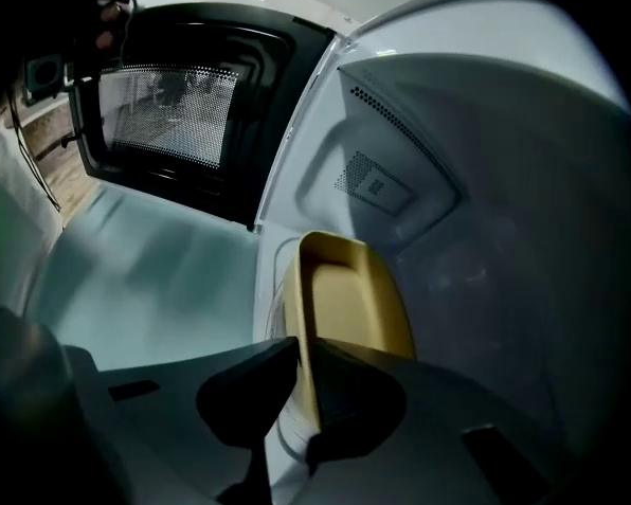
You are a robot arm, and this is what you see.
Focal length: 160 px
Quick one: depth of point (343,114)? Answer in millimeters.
124 mm
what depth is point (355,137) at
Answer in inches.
5.7 in
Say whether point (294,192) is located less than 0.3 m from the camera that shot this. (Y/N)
Y
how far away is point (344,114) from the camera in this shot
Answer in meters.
0.123 m
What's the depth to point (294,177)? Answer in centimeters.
17.5 cm
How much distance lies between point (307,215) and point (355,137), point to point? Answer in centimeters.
11.9 cm
